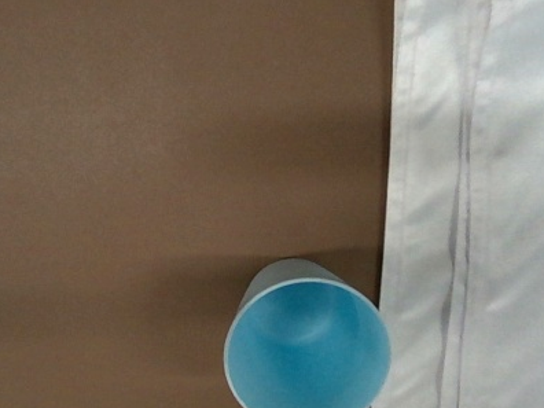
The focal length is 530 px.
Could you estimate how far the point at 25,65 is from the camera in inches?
11.66

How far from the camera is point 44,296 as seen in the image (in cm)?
31.2

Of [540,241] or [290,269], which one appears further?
[540,241]

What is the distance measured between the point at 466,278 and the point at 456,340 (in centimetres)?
3.9

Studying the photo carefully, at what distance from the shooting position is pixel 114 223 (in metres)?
0.310

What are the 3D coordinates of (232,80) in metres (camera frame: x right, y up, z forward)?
(-0.022, 0.069, 0.304)

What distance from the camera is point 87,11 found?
0.968ft

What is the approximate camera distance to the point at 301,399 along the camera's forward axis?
27.1 centimetres

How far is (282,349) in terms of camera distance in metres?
0.317

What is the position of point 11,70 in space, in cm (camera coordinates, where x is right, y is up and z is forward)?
(-14.7, 7.5, 29.6)

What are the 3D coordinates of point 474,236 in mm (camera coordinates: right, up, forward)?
(118, -20, 319)

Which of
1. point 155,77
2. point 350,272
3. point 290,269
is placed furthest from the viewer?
point 350,272

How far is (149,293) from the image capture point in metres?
0.316

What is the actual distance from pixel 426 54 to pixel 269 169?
107 millimetres

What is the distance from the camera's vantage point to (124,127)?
0.995 feet

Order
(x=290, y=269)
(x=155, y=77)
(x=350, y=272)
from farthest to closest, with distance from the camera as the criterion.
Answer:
(x=350, y=272)
(x=155, y=77)
(x=290, y=269)

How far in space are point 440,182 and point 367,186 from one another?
4.2 cm

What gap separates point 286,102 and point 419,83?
0.075m

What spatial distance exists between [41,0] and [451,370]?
1.059ft

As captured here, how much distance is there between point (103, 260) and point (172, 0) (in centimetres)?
15.3

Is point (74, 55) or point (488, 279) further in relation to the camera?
point (488, 279)

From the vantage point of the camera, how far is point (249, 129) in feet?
1.009

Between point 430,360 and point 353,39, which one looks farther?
point 430,360
